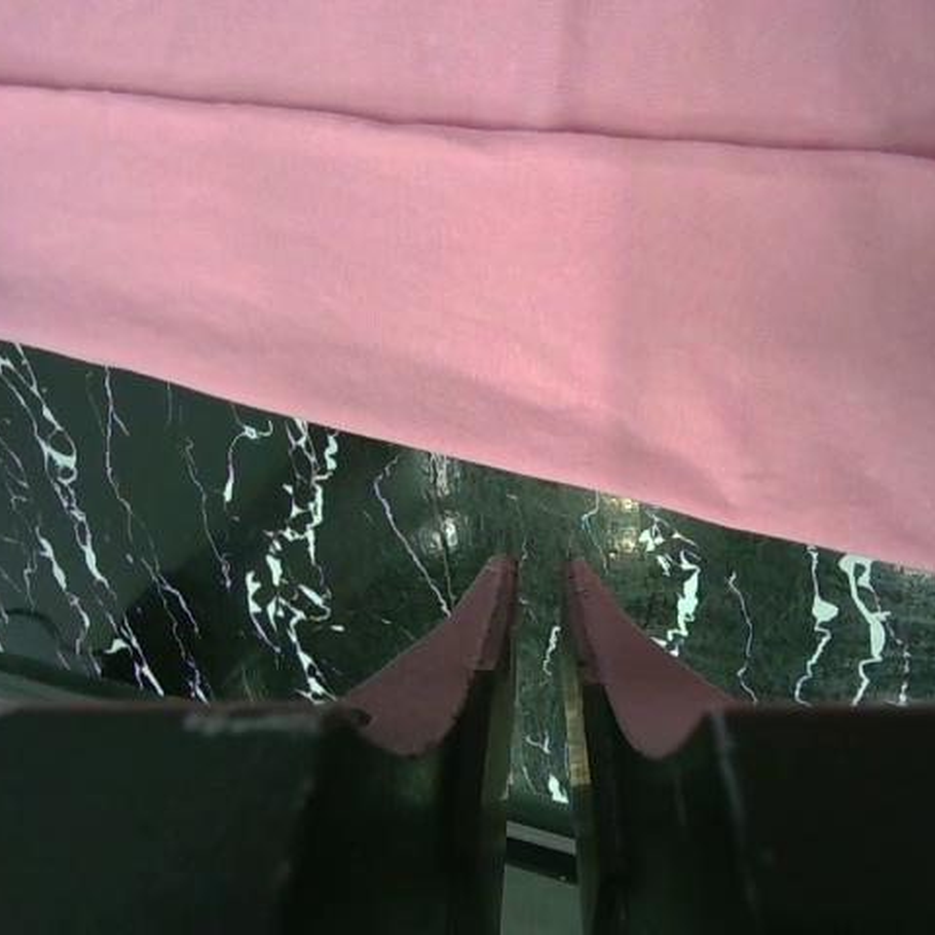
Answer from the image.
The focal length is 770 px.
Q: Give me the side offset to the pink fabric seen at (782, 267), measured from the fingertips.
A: 60 millimetres right.
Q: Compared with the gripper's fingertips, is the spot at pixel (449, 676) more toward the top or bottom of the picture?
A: Bottom.
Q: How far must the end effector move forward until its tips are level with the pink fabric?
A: 77 millimetres.
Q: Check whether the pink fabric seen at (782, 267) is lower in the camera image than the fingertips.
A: No.
